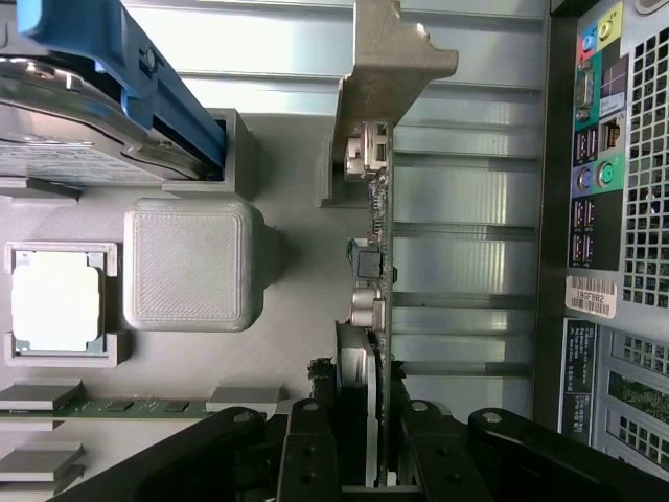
Width of the raised grey block near (193,260) please. (in mm) Number only. -> 30
Which one is farther, camera-wise: the hard drive near (84,115) or the RAM stick near (125,406)? -> RAM stick
Report the point-to-point distance between the hard drive near (84,115) and the raised grey block near (193,260). (in mm) Number only. -> 47
Next: the gpu near (378,260) or the processor near (54,301), which is closer to the camera? -> gpu
Depth estimate for the grey tray near (294,346), please. (in mm) Number only. -> 229
